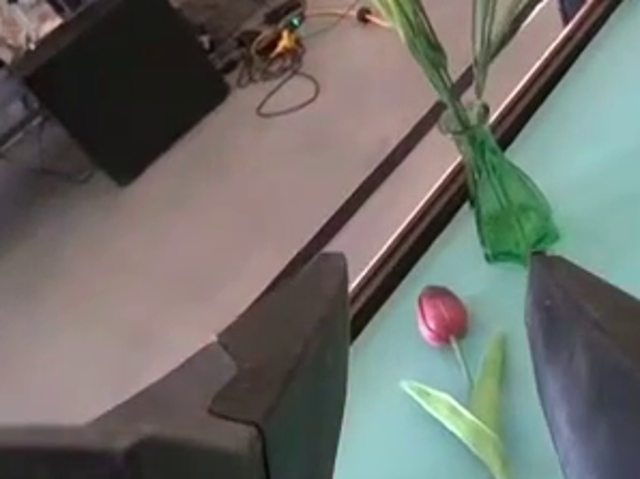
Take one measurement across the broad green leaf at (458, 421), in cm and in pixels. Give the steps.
Real size: about 7.9 cm
Edges: (420, 383), (505, 468)
Size in the image = sqrt((505 - 420)^2 + (468 - 383)^2) = 120 px
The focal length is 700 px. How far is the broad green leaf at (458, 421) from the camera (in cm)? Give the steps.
Depth = focal length * real size / size in the image = 700 * 7.9 / 120 = 46.1 cm
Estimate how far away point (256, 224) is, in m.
2.19
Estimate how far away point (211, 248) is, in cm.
220.4
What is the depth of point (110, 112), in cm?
260.7
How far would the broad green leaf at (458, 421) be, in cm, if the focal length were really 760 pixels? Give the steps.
Depth = focal length * real size / size in the image = 760 * 7.9 / 120 = 50.0 cm
